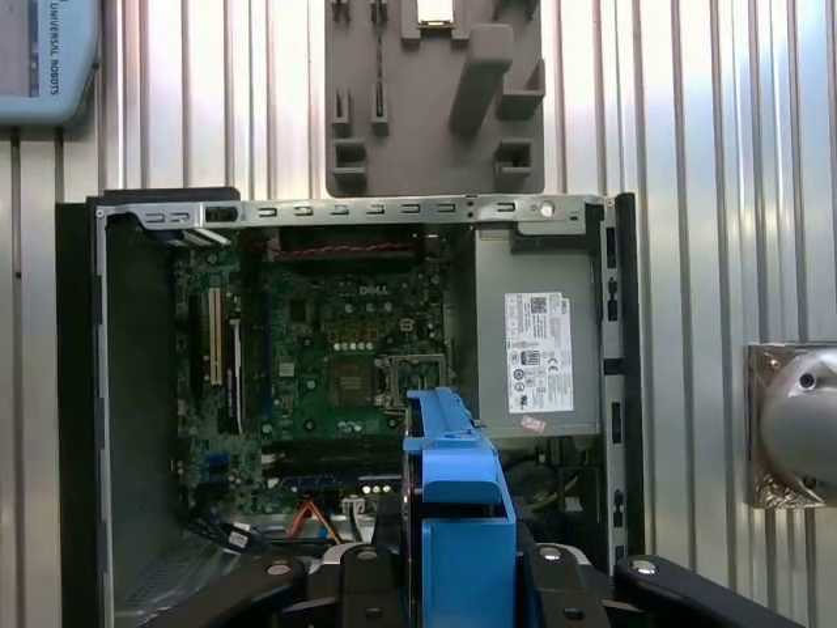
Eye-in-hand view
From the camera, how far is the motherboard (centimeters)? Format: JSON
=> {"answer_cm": 47}
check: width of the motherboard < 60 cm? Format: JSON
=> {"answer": true}
